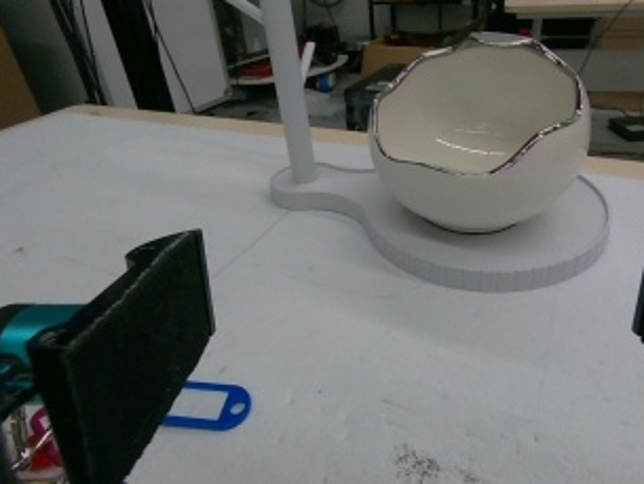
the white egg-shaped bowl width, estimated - 12 cm
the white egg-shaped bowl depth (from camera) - 33 cm
